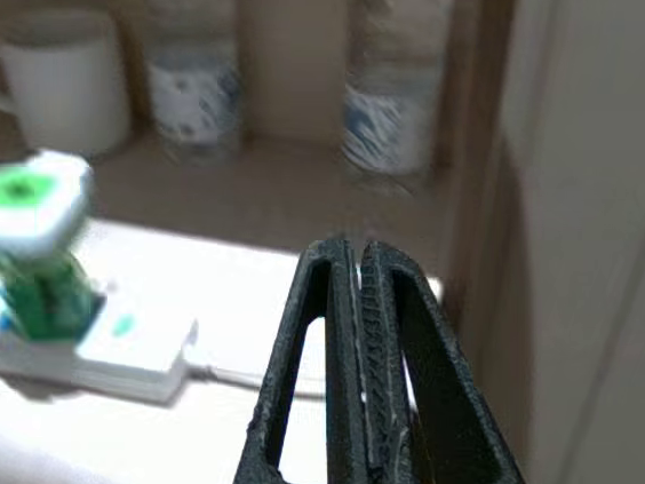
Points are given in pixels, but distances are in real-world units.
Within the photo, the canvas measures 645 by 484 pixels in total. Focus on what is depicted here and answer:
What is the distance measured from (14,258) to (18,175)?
0.04 meters

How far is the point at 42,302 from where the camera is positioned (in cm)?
37.5

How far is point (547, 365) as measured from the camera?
2.550 feet

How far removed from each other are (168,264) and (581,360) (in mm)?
474

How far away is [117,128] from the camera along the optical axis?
1.978ft

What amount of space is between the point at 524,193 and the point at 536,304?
12.9 centimetres

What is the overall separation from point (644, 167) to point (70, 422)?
500 mm

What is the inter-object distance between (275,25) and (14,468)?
373 millimetres

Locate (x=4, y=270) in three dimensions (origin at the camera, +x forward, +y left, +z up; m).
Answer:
(0.358, 0.157, -0.014)

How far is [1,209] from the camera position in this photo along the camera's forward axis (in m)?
0.34

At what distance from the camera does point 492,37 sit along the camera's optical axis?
14.60 inches

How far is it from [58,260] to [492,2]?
0.24 m

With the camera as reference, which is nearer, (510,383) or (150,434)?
(150,434)

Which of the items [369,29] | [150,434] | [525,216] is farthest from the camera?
[525,216]

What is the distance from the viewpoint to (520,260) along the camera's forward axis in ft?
2.34

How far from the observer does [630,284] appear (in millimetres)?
703

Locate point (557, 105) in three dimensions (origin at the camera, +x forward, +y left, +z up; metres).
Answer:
(0.619, -0.191, 0.111)

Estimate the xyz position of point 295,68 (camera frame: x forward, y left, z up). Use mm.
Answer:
(591, 22, 136)

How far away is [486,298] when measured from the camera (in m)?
0.74

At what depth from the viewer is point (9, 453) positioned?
0.37 meters

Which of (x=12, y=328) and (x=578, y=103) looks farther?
(x=578, y=103)

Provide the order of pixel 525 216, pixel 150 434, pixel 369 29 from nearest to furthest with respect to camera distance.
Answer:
pixel 150 434
pixel 369 29
pixel 525 216
